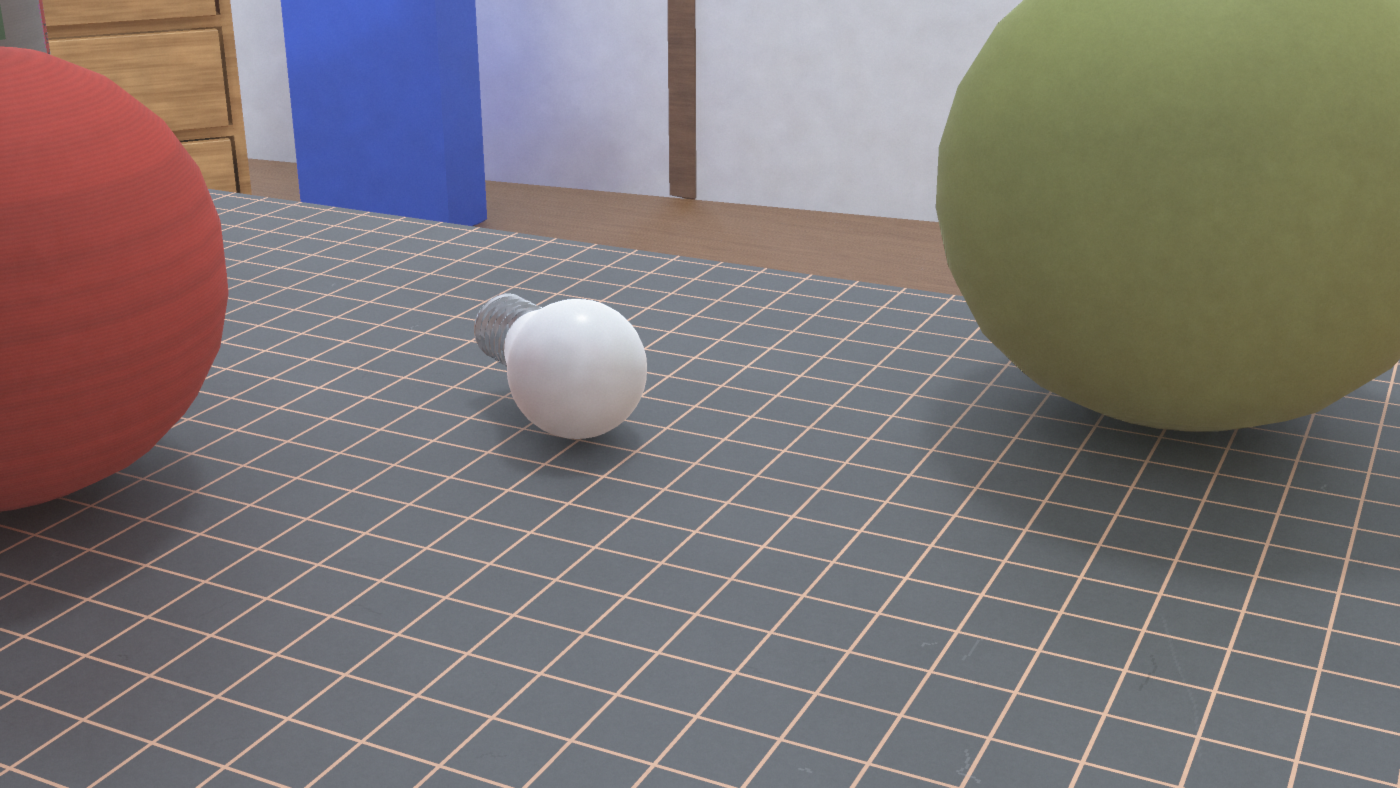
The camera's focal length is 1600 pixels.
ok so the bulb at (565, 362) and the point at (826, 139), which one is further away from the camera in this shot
The point at (826, 139)
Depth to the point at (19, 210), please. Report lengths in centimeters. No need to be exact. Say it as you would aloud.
Twenty centimetres
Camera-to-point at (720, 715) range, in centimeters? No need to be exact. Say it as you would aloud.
Eighteen centimetres
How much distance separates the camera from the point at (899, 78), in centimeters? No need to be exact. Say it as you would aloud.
Two hundred eighty-five centimetres
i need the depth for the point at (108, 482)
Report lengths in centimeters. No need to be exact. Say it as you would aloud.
Twenty-four centimetres
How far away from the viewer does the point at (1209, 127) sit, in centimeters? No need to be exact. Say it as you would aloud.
Twenty-two centimetres
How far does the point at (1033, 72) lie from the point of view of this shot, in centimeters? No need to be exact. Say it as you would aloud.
Twenty-three centimetres
